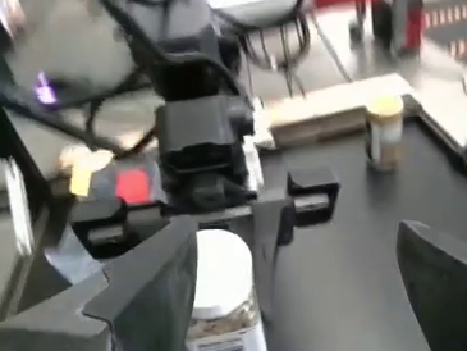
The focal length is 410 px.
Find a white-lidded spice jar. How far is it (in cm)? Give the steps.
Position in the image: (385, 109)
Endpoints: (382, 169), (385, 96)
Span in pixels = √((385 - 382)² + (169 - 96)²) = 73 px
Actual span ≈ 12.4 cm
Depth = focal length × actual span / span in pixels = 410 × 12.4 / 73 = 69.6 cm
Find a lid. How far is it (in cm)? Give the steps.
Position in the image: (225, 260)
Endpoints: (221, 317), (227, 231)
Span in pixels = √((227 - 221)² + (317 - 231)²) = 86 px
Actual span ≈ 4.4 cm
Depth = focal length × actual span / span in pixels = 410 × 4.4 / 86 = 21.0 cm
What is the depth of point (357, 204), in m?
0.653
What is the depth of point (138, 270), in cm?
7.5
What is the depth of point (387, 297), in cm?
51.5
